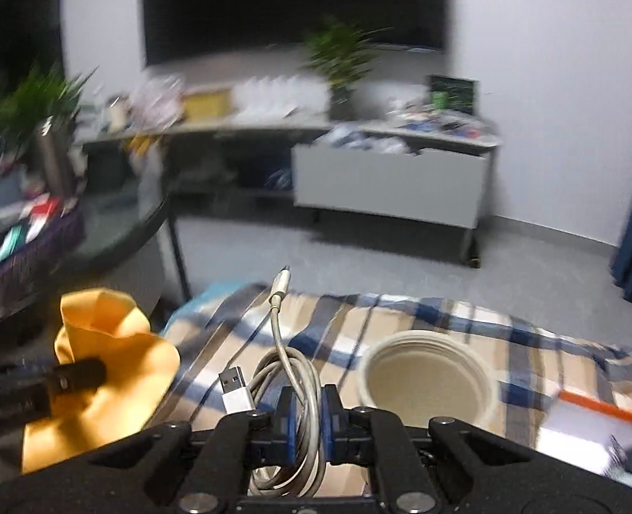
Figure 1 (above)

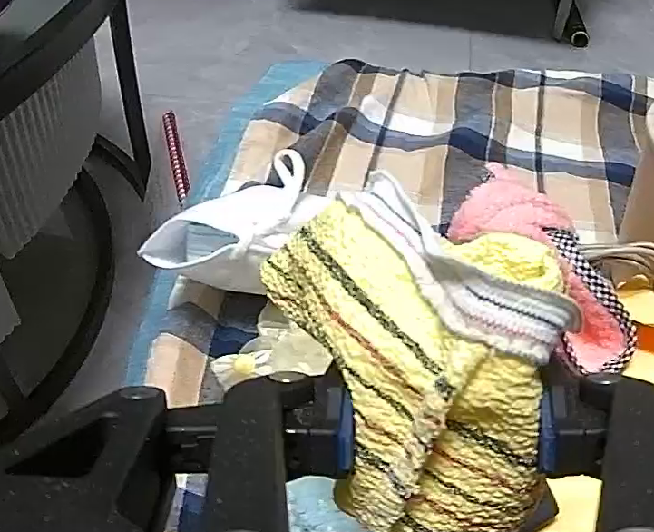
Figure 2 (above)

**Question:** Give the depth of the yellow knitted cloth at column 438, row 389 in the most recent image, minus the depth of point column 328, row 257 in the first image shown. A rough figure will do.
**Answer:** -121 cm

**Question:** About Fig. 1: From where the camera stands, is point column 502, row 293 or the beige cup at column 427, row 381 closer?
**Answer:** the beige cup at column 427, row 381

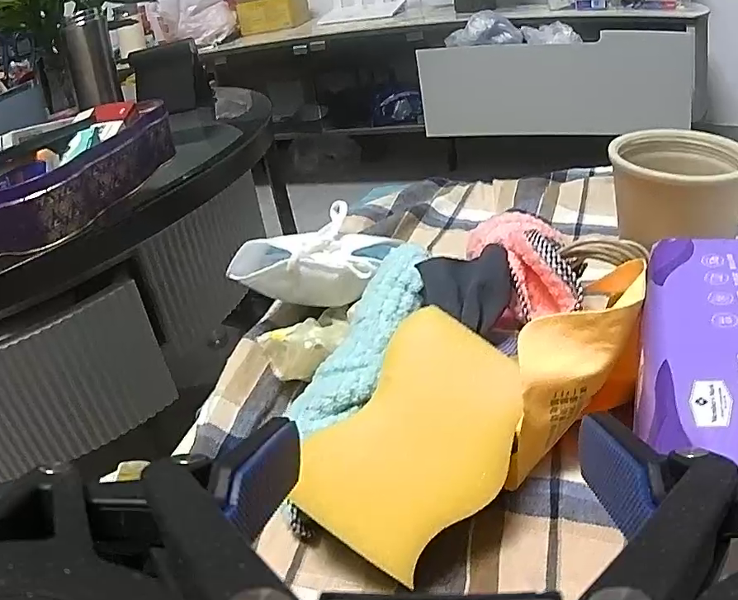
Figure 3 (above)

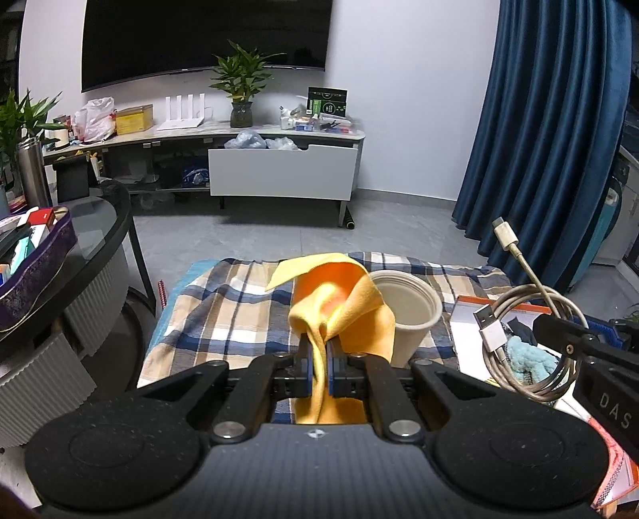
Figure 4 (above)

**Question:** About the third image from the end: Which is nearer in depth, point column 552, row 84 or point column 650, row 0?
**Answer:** point column 552, row 84

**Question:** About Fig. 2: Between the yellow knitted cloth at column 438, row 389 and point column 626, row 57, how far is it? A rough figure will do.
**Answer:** 144 cm

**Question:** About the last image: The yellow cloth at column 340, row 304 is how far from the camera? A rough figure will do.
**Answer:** 14 cm

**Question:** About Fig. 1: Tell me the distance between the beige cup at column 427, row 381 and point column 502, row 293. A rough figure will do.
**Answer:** 104 cm

